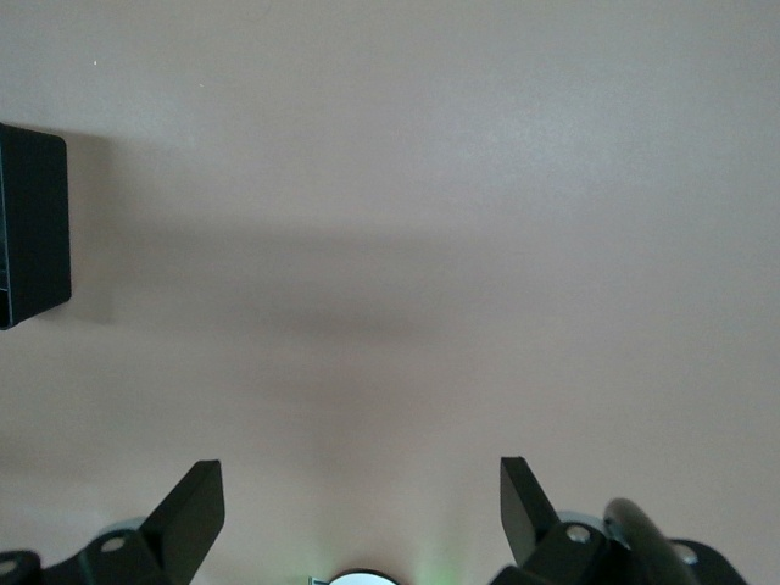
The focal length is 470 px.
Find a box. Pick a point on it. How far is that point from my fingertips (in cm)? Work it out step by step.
Where the fingertips would meet: at (362, 466), depth ≈ 16.4 cm
Box: at (32, 226), depth ≈ 56.0 cm
Ahead = object depth - fingertip depth = 56.0 - 16.4 = 39.6 cm
Right of the fingertips ≈ -42.2 cm
Down from the fingertips ≈ -14.2 cm
Straight-line distance = √(ahead² + right² + down²) = √(39.6² + (-42.2)² + (-14.2)²) = 59.6 cm
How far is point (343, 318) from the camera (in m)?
0.61
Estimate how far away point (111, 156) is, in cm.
60.1
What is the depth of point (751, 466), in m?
0.58
